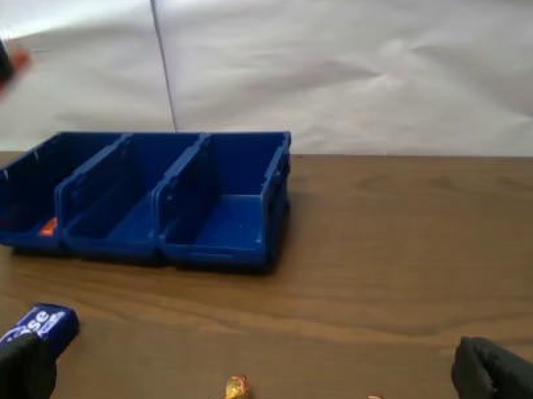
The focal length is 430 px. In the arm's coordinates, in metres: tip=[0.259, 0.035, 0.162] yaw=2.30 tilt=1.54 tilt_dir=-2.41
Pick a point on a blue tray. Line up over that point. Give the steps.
Blue tray: at (183, 177)
Where the gripper would land: below the picture
Error right in the picture: about -0.088 m
Error up in the picture: about 0.297 m
Picture right, in the arm's axes = (cos(yaw), sin(yaw)) = (cos(2.30), sin(2.30)) = (-0.666, 0.746)
Picture up, in the arm's axes = (-sin(yaw), cos(yaw)) = (-0.746, -0.666)
Move = error right * picture right + error up * picture up = -0.088 * (-0.666, 0.746) + 0.297 * (-0.746, -0.666) = (-0.163, -0.263) m
New position = tip + move = (0.259, 0.035) + (-0.163, -0.263) = (0.096, -0.228) m
Distance to move = sqrt((-0.163)^2 + (-0.263)^2) = 0.309 m
Lined up before the move (within 0.02 m)? 0.309 >= 0.02, so no
